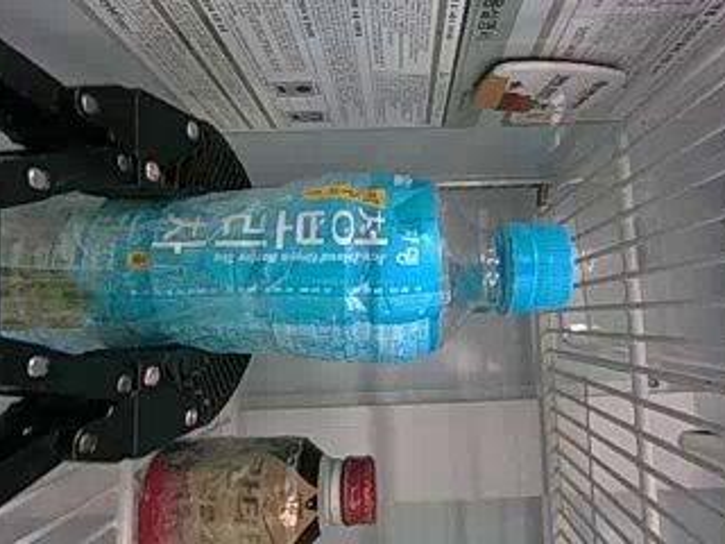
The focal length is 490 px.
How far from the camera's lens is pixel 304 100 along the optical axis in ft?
0.878

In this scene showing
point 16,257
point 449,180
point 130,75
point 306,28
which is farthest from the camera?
point 449,180

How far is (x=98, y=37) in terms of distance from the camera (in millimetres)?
207

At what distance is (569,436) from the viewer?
38.0cm

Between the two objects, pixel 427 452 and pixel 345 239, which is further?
pixel 427 452

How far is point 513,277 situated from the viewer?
124 millimetres

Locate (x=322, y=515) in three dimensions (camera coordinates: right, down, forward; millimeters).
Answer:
(-21, 135, 274)

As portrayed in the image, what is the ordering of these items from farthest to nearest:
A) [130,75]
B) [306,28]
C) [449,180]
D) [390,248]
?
[449,180] > [130,75] > [306,28] > [390,248]

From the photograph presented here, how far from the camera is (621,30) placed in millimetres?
197

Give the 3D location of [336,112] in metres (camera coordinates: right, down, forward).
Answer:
(-0.014, -0.091, 0.281)

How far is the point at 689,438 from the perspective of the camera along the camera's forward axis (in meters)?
0.400

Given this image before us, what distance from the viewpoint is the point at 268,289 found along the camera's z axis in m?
0.123

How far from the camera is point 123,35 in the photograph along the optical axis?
0.206 m

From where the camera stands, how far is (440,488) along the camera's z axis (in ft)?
1.383

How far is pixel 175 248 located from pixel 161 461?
19.9 centimetres

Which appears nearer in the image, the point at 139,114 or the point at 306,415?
the point at 139,114

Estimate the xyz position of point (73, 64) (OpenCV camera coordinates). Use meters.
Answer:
(-0.126, -0.091, 0.228)

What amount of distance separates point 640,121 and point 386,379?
11.69 inches

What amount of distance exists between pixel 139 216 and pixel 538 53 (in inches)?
7.07

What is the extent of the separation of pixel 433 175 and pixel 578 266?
0.449ft

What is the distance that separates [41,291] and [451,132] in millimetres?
239

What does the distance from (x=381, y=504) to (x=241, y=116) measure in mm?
333

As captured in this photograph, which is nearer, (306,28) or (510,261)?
(510,261)
